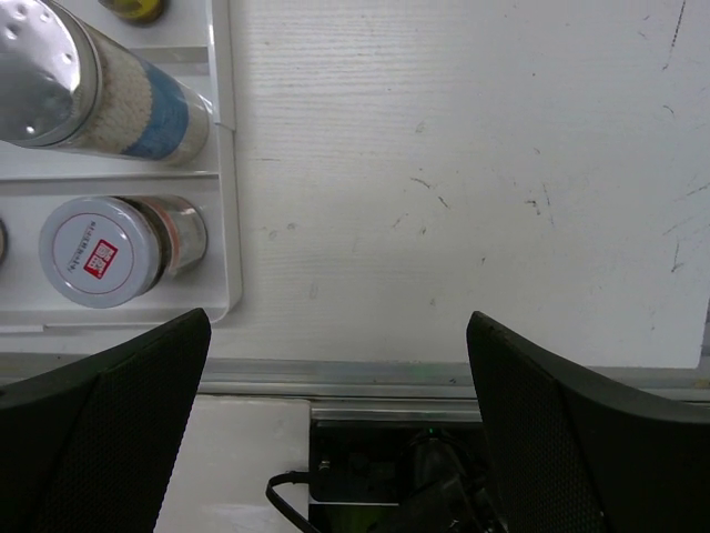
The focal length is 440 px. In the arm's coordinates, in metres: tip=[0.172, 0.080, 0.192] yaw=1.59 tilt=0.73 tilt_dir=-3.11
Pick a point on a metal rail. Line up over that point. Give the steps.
Metal rail: at (444, 378)
Spot straight below the gripper: (351, 256)
Error right in the image ≈ 0.076 m
Error up in the image ≈ -0.102 m
Image right, in the arm's axes = (cos(yaw), sin(yaw)) = (cos(1.59), sin(1.59)) = (-0.019, 1.000)
Image up, in the arm's axes = (-sin(yaw), cos(yaw)) = (-1.000, -0.019)
Move = error right × image right + error up × image up = 0.076 × (-0.019, 1.000) + (-0.102) × (-1.000, -0.019) = (0.101, 0.078) m
Target = tip + move = (0.172, 0.080) + (0.101, 0.078) = (0.273, 0.158) m
Length of the move = √(0.101² + 0.078²) = 0.128 m
Lined up already (within 0.02 m)? 0.128 ≥ 0.02, so no
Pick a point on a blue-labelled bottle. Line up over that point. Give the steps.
Blue-labelled bottle: at (105, 100)
Spot straight below the gripper: (351, 256)
Error right in the image ≈ -0.103 m
Error up in the image ≈ 0.083 m
Image right, in the arm's axes = (cos(yaw), sin(yaw)) = (cos(1.59), sin(1.59)) = (-0.019, 1.000)
Image up, in the arm's axes = (-sin(yaw), cos(yaw)) = (-1.000, -0.019)
Move = error right × image right + error up × image up = -0.103 × (-0.019, 1.000) + 0.083 × (-1.000, -0.019) = (-0.081, -0.105) m
Target = tip + move = (0.172, 0.080) + (-0.081, -0.105) = (0.091, -0.025) m
Length of the move = √((-0.081)² + (-0.105)²) = 0.133 m
Lined up already (within 0.02 m)? 0.133 ≥ 0.02, so no
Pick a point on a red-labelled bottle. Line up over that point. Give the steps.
Red-labelled bottle: at (111, 247)
Spot straight below the gripper: (351, 256)
Error right in the image ≈ -0.127 m
Error up in the image ≈ 0.016 m
Image right, in the arm's axes = (cos(yaw), sin(yaw)) = (cos(1.59), sin(1.59)) = (-0.019, 1.000)
Image up, in the arm's axes = (-sin(yaw), cos(yaw)) = (-1.000, -0.019)
Move = error right × image right + error up × image up = -0.127 × (-0.019, 1.000) + 0.016 × (-1.000, -0.019) = (-0.014, -0.127) m
Target = tip + move = (0.172, 0.080) + (-0.014, -0.127) = (0.158, -0.047) m
Length of the move = √((-0.014)² + (-0.127)²) = 0.128 m
Lined up already (within 0.02 m)? 0.128 ≥ 0.02, so no
